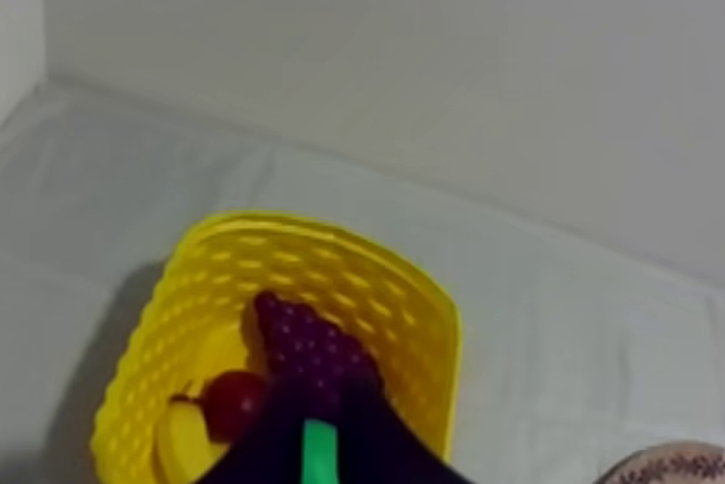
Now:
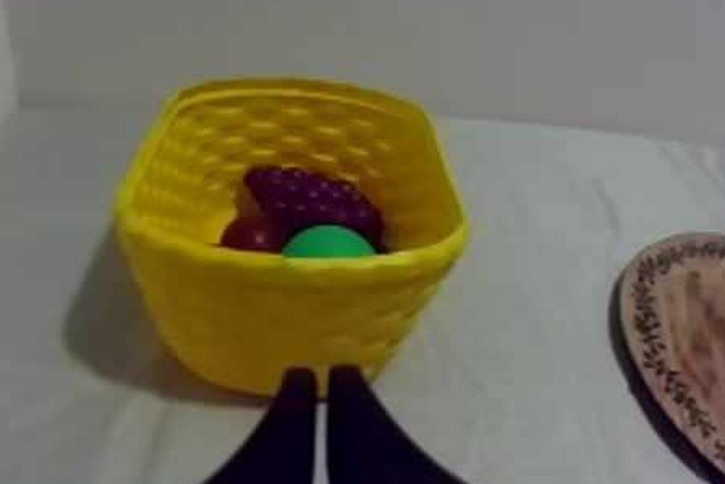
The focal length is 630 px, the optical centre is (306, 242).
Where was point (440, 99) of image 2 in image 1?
[498, 183]
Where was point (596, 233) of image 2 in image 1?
[595, 419]
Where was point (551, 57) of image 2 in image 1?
[627, 174]
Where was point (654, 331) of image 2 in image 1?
out of view
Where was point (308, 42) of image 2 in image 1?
[371, 93]
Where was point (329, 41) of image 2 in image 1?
[394, 98]
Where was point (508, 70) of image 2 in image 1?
[579, 174]
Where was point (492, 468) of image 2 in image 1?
out of view
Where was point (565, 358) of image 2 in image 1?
out of view
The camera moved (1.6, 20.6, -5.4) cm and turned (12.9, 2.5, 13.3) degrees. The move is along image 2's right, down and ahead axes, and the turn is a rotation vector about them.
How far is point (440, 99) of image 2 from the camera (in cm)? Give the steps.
In image 1: (498, 183)
Lens distortion: small
Corrected for the turn = (498, 183) rotated by (-12.9, -2.5, -13.3) degrees = (466, 285)
Disparity in y = 285 − 99 = 186 px
Pixels from centre = 285 − 242 = 43 px
Depth = (focal length × move down − pixels from centre × move ahead) / disparity = (630 × 20.6 − 43 × (-5.4)) / 186 = (12978 − (-232.2)) / 186 = 13210.2 / 186 = 71.0 cm
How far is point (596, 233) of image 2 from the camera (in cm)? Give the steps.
In image 1: (595, 419)
Lens distortion: too large to triangulate
Depth by eye ≈ 51.1 cm
